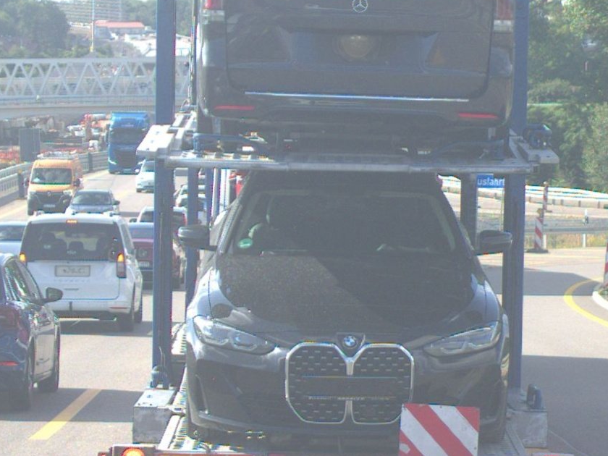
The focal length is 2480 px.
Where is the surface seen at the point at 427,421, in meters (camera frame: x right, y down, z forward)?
(0.66, 1.03, 13.25)

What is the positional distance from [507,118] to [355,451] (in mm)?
2361

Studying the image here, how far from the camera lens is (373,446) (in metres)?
14.9

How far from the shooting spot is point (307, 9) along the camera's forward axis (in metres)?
13.9

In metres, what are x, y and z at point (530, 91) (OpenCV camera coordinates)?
(1.55, -0.92, 16.93)

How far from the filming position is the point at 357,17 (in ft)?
45.5

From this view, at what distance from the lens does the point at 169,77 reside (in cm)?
1671

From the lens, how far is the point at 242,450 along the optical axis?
13.8m

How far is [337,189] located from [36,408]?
733 centimetres

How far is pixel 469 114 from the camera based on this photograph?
13924 millimetres

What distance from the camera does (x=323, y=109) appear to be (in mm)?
13896

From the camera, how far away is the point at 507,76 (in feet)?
45.8

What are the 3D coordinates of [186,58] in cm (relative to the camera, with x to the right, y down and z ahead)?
(-80, -114, 1685)

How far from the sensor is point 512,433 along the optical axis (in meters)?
13.3

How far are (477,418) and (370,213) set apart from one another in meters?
2.37

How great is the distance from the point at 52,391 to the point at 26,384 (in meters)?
0.65
